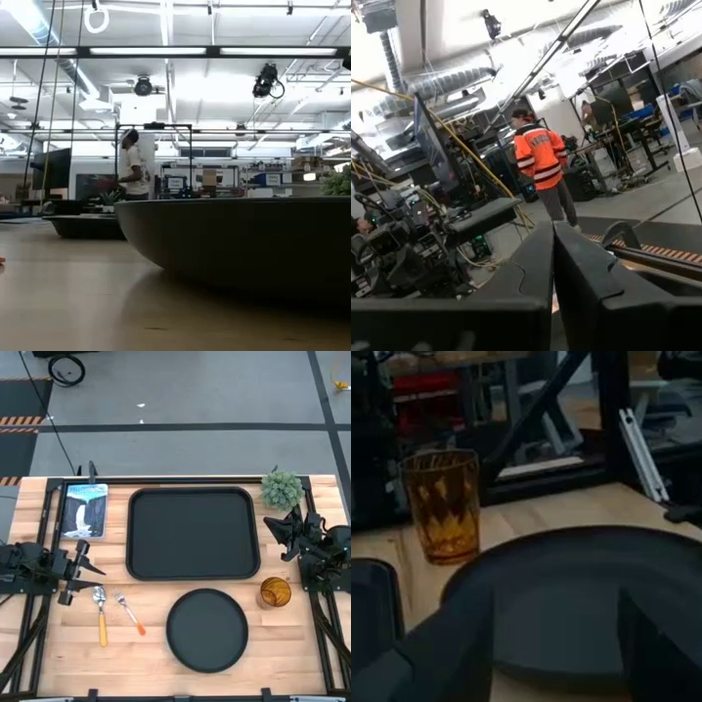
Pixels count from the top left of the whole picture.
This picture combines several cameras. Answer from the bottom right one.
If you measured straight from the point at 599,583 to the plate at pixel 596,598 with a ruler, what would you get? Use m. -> Straight line: 0.028 metres.
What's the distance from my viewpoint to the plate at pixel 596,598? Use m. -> Looks like 0.480 metres.
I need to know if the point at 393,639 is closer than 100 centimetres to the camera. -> Yes
